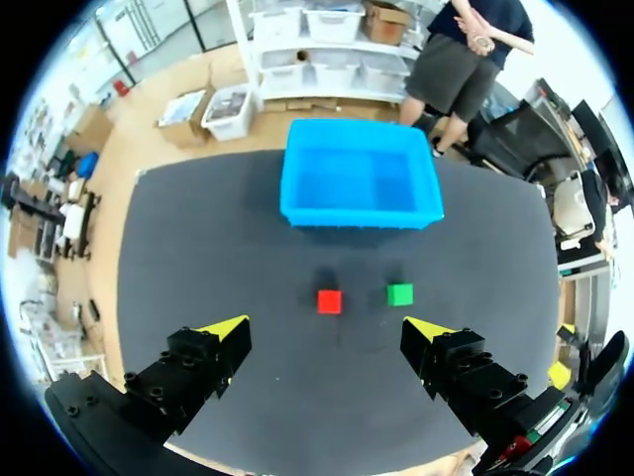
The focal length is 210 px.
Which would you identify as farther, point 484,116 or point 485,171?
point 484,116

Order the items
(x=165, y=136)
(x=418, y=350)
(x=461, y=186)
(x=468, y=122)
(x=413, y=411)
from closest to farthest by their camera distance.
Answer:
1. (x=418, y=350)
2. (x=413, y=411)
3. (x=461, y=186)
4. (x=468, y=122)
5. (x=165, y=136)

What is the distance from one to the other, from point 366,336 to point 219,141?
4.944ft

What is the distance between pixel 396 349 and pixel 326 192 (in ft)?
0.922

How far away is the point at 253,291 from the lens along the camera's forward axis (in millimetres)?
301

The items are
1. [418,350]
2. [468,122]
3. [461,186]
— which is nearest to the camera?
[418,350]

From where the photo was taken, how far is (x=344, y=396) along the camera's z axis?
0.269m

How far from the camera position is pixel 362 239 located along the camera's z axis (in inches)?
12.85

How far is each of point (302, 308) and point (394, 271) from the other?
6.07 inches

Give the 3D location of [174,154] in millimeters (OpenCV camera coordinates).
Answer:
(-1158, -678, 1188)

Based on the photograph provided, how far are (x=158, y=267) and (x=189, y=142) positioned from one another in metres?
1.334

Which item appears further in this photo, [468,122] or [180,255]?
[468,122]

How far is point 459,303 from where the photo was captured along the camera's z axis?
1.006 ft

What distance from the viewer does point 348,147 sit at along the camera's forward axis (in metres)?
0.353

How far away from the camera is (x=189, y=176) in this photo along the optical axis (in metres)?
0.340

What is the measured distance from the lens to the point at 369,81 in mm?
1039

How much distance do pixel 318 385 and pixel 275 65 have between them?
59.15 inches

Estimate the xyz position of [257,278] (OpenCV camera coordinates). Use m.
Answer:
(-0.106, 0.054, 0.306)

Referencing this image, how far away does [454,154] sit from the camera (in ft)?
3.875

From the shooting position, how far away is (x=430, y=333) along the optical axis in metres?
0.070

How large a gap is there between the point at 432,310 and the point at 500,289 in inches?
7.31

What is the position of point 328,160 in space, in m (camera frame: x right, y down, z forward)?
(0.004, -0.147, 0.354)

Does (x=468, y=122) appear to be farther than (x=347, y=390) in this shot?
Yes
